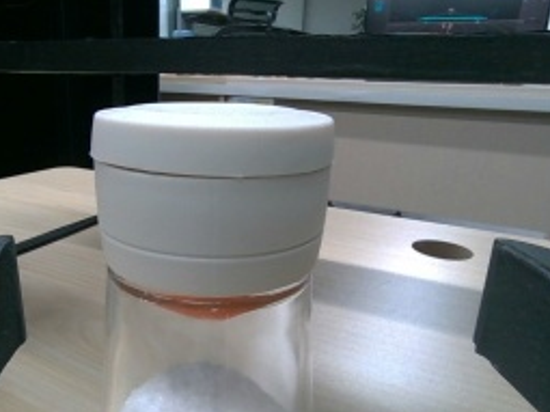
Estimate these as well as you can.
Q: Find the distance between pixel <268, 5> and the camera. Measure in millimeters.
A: Approximately 2497mm.
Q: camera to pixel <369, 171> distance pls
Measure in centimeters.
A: Its depth is about 174.0cm.
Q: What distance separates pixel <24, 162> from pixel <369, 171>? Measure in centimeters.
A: Around 120.2cm, point to point.
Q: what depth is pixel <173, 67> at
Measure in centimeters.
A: Approximately 20.1cm.
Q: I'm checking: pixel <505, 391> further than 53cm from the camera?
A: No
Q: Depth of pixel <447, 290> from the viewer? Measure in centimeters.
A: Around 34.3cm.
